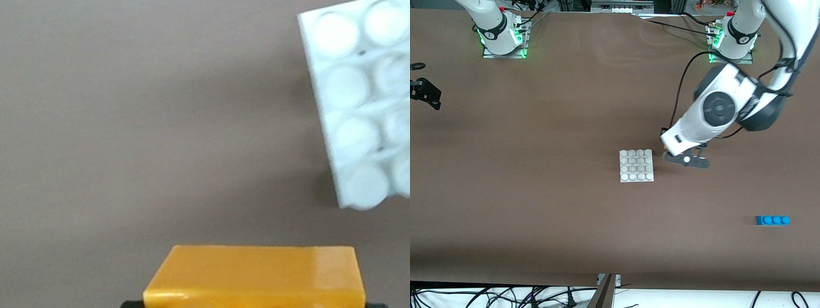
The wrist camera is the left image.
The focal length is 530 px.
**Question:** am i right that the spot at (x=102, y=84) is further from camera than the spot at (x=386, y=29)
Yes or no?
**Answer:** Yes.

**Question:** What distance is the spot at (x=368, y=125) from the camera at?
**Answer:** Approx. 0.311 m.

**Question:** Measure how far the spot at (x=190, y=1) and the spot at (x=34, y=101) are from each other.
**Answer:** Approx. 0.115 m.

